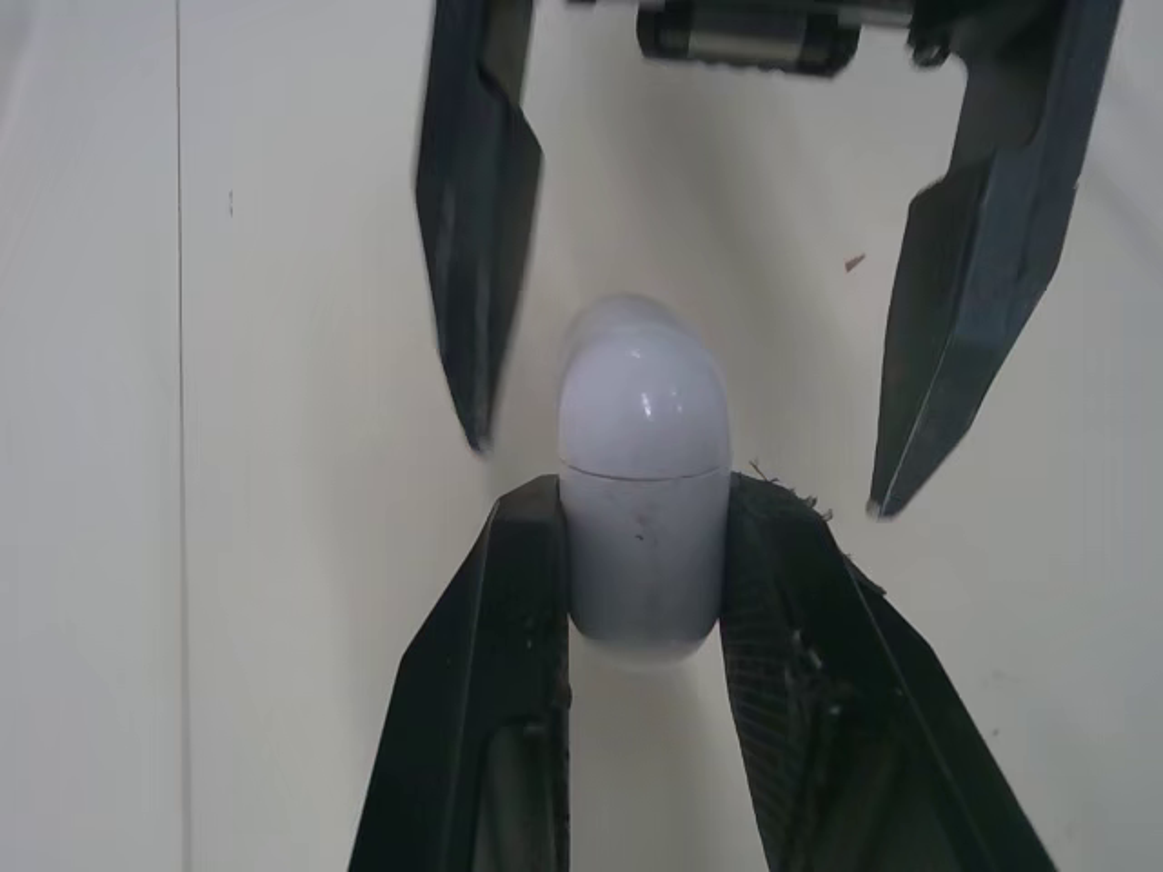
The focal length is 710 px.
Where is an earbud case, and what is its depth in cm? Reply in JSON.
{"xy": [635, 525], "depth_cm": 7.6}
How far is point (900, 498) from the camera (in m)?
0.101
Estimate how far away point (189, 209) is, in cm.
27.9
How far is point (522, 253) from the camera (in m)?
0.115
